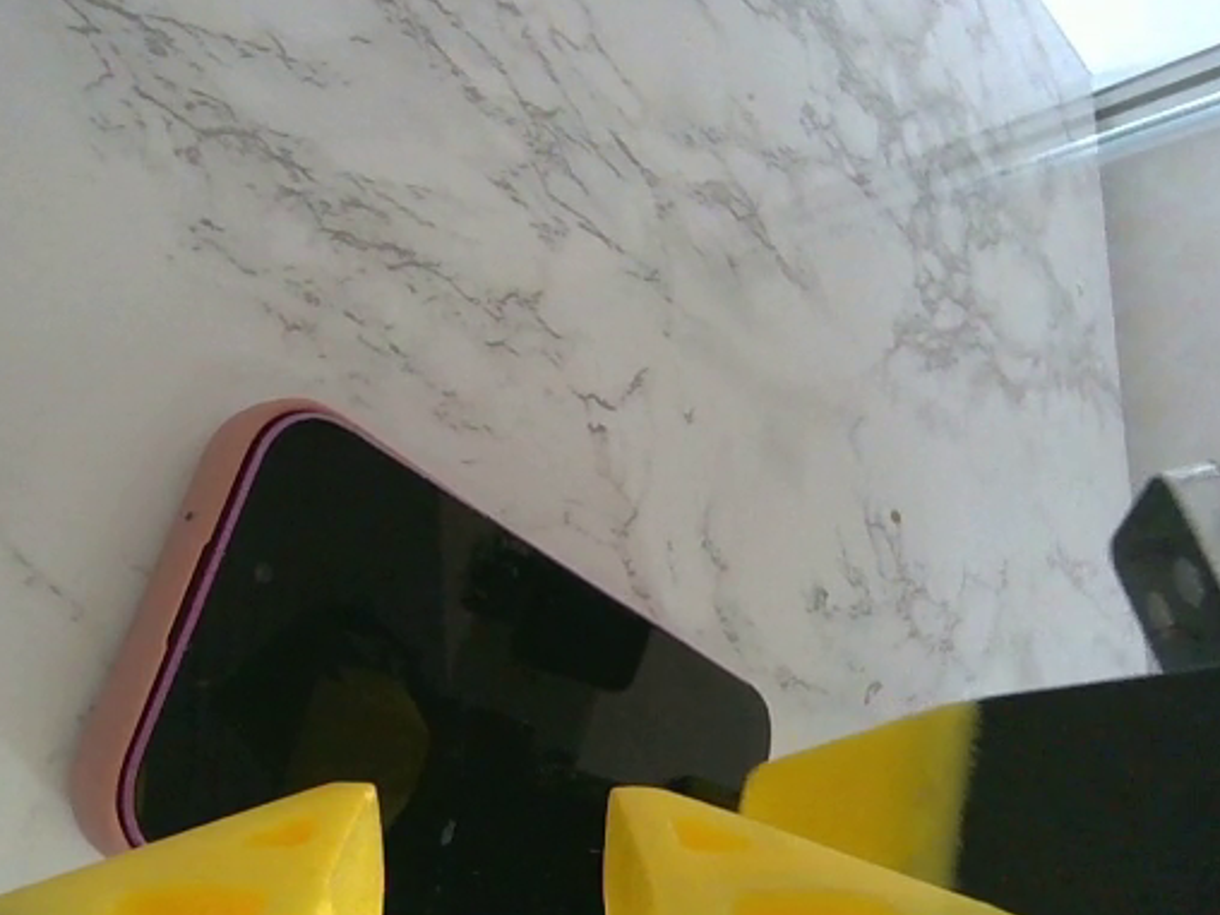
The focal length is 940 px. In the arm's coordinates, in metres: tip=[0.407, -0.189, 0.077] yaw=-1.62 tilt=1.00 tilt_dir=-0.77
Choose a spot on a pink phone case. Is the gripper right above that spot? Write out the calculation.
Pink phone case: at (123, 714)
Spot straight below the gripper: (223, 795)
Offset right in the picture ≈ -0.014 m
Offset up in the picture ≈ 0.011 m
Picture right, in the arm's axes = (cos(yaw), sin(yaw)) = (cos(-1.62), sin(-1.62)) = (-0.049, -0.999)
Picture up, in the arm's axes = (-sin(yaw), cos(yaw)) = (0.999, -0.049)
Move = offset right × picture right + offset up × picture up = -0.014 × (-0.049, -0.999) + 0.011 × (0.999, -0.049) = (0.012, 0.013) m
Target = tip + move = (0.407, -0.189) + (0.012, 0.013) = (0.419, -0.176) m
Distance to move = √(0.012² + 0.013²) = 0.018 m
Lined up (within 0.02 m)? 0.018 < 0.02, so yes
